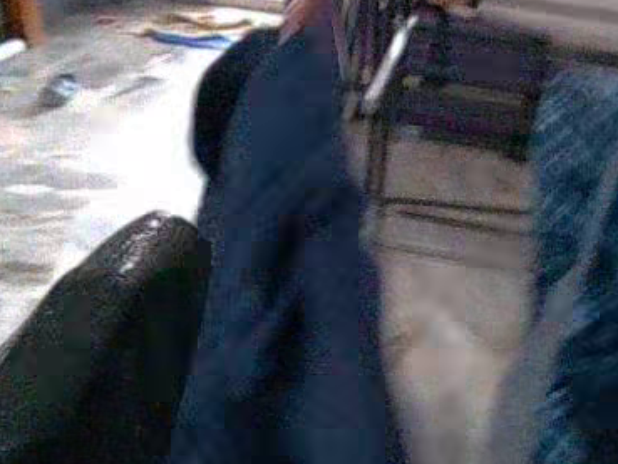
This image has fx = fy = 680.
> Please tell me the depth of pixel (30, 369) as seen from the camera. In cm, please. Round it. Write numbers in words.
seven centimetres
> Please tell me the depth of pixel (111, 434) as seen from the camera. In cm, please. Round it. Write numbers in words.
seven centimetres
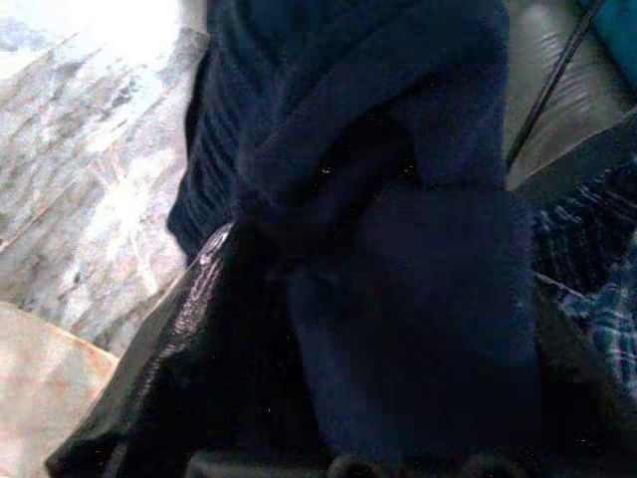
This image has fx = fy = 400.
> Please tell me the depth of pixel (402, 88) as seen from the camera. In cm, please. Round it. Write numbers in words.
six centimetres
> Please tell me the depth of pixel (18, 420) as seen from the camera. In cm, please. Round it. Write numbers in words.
sixty-two centimetres
